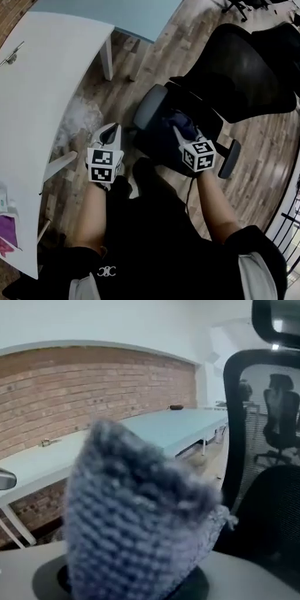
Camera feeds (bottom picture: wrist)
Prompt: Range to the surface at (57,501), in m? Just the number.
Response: 0.926

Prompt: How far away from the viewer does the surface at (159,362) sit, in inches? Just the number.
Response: 60.6

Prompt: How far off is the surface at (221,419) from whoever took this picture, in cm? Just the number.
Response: 94.8

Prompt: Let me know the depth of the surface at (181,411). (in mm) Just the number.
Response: 1447

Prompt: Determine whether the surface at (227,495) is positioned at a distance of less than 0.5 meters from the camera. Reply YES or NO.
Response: YES.

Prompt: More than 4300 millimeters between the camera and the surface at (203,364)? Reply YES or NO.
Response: NO.

